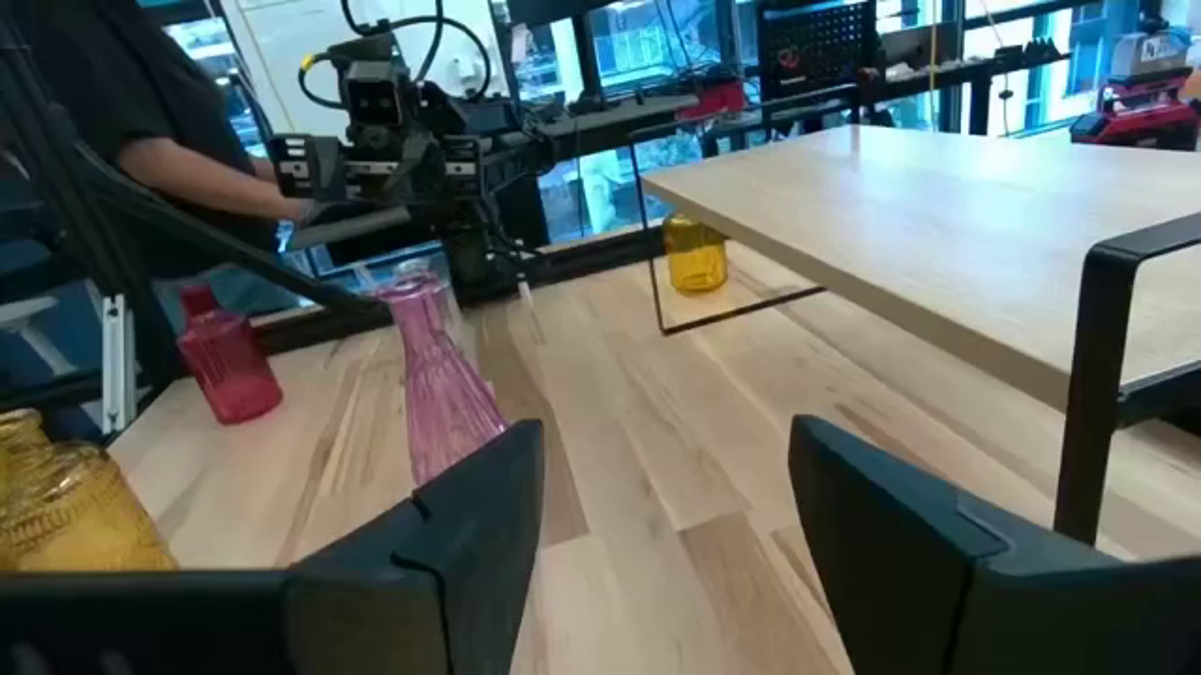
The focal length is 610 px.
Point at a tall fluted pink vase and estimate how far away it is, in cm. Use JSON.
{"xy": [436, 392], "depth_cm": 33.0}
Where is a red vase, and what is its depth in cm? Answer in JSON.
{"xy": [222, 355], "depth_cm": 53.4}
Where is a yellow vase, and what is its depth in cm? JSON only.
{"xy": [695, 242], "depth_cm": 61.3}
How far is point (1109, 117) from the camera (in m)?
3.255
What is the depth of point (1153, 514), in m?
0.283
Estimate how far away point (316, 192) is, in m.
0.517
